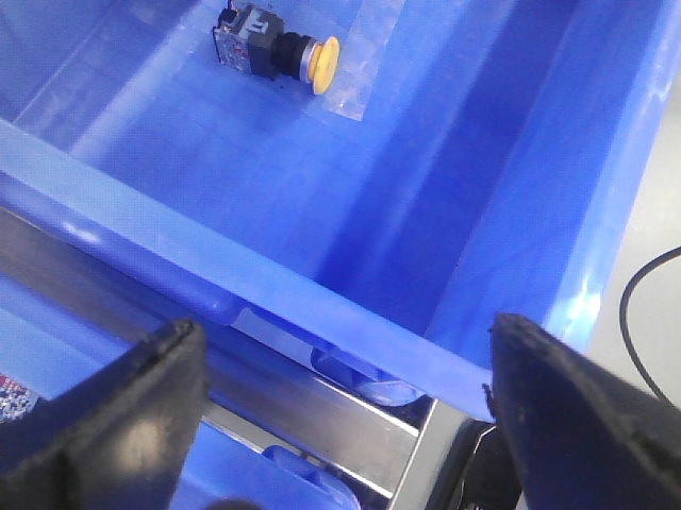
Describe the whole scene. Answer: Blue plastic bins sit at an angle, with a metal rail running between them. One bin holds a small dark part with a round yellow-orange end, and another has something speckled at the left edge. Two blurry dark gripper fingers reach in from the bottom, and a thin black cable hangs at the right.
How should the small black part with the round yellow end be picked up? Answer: Grip its dark body gently.
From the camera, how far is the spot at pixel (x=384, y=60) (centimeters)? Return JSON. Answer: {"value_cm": 38.4}
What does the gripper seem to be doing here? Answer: It seems to be picking parts from, or placing them into, blue bins.
